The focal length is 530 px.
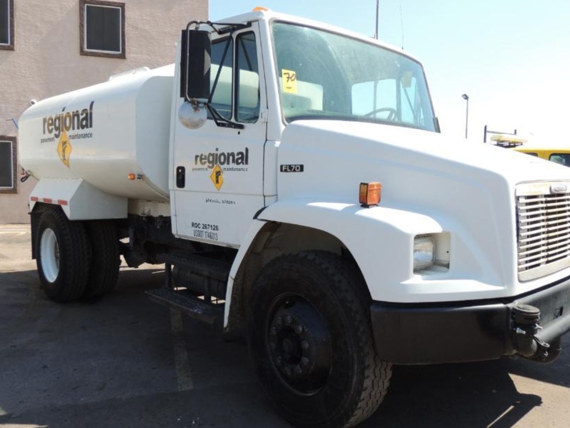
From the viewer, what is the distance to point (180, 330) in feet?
17.8

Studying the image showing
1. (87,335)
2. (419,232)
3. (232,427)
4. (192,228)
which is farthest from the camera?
(87,335)

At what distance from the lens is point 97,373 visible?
4.30 metres

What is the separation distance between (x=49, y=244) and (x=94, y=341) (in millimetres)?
2305

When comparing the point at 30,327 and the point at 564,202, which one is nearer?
the point at 564,202

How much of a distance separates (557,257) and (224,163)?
93.3 inches

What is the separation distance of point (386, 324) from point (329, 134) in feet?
4.18

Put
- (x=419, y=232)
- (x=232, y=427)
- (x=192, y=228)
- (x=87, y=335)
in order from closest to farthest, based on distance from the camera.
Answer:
1. (x=419, y=232)
2. (x=232, y=427)
3. (x=192, y=228)
4. (x=87, y=335)

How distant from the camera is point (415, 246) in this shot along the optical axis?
2829mm

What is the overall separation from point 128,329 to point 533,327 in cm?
408

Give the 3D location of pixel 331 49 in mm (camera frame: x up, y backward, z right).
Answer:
(1234, -3995, 351)

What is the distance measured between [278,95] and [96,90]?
290 centimetres

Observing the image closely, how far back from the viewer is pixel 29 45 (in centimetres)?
1499

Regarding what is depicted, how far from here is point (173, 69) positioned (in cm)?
508

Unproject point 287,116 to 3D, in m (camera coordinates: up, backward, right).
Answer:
(0.66, -3.63, 0.02)

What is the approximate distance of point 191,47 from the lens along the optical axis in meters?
3.56

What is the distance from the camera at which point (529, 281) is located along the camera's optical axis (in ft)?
9.62

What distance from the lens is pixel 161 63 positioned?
16.1 meters

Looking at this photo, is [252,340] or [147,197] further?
[147,197]

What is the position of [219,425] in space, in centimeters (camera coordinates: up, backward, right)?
(-134, -340, -42)

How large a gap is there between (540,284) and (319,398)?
1442 millimetres

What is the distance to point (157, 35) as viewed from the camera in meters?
15.9

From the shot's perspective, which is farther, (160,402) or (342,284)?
(160,402)
